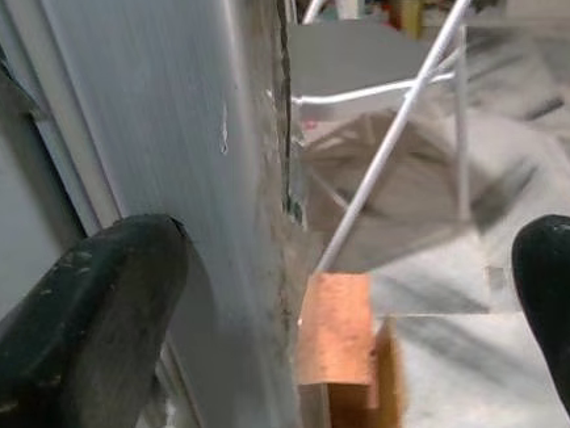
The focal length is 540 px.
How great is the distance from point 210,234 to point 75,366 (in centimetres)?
4.3

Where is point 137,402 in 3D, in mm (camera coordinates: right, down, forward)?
(-23, 29, 84)

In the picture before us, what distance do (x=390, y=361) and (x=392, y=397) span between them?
7.1 cm

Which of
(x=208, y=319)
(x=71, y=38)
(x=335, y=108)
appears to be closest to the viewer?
(x=71, y=38)

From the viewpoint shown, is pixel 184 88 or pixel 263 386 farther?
pixel 263 386

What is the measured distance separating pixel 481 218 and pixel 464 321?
32.1cm

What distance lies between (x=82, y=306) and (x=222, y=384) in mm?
71

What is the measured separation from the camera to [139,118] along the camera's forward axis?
8.9 cm

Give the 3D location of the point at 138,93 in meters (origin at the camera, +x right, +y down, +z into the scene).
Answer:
(-0.023, -0.019, 0.086)

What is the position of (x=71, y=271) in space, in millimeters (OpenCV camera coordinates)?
(-30, 8, 77)

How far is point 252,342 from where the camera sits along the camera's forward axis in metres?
0.120

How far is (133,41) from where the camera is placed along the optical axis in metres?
0.081

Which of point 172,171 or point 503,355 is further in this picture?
point 503,355

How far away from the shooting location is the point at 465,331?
3.260 ft

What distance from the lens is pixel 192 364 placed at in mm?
127

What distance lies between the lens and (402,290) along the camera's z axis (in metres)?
1.078

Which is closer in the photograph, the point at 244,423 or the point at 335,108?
the point at 244,423

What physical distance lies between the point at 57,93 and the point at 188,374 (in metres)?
0.073

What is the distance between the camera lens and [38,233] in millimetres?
104

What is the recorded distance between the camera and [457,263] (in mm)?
1127

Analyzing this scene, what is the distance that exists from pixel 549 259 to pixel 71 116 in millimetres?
83

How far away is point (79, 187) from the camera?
99 mm

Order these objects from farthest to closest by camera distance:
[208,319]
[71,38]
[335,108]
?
[335,108] → [208,319] → [71,38]
